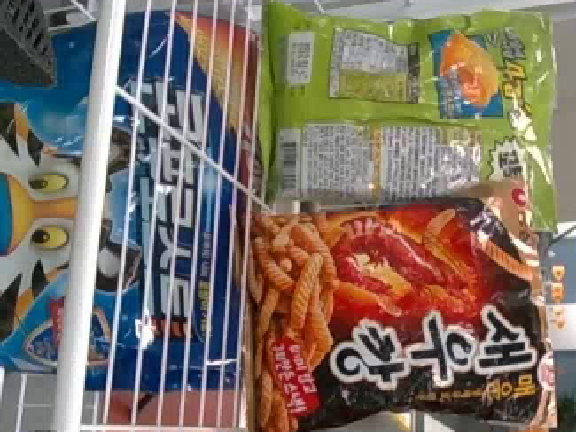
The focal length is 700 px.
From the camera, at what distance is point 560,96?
1.65 meters

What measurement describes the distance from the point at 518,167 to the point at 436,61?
0.316ft

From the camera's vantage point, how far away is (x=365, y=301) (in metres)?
0.44

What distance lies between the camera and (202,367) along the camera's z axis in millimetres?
491

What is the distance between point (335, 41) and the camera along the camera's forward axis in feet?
1.65

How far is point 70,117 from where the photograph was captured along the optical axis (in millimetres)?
488

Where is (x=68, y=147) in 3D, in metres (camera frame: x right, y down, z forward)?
(-0.149, -0.046, 0.489)

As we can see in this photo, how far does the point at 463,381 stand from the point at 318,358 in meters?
0.09

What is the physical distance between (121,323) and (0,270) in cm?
8.8

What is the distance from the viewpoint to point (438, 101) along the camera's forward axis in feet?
1.62

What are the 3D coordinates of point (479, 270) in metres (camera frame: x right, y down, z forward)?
(0.125, 0.036, 0.450)

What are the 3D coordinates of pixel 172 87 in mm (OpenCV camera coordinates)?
(-78, -88, 493)

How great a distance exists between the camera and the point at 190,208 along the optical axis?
1.613 feet

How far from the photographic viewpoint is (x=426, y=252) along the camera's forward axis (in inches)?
17.99

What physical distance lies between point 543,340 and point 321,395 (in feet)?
0.50

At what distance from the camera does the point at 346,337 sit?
0.44m

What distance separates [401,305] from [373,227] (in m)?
0.06

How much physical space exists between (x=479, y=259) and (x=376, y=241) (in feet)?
0.23
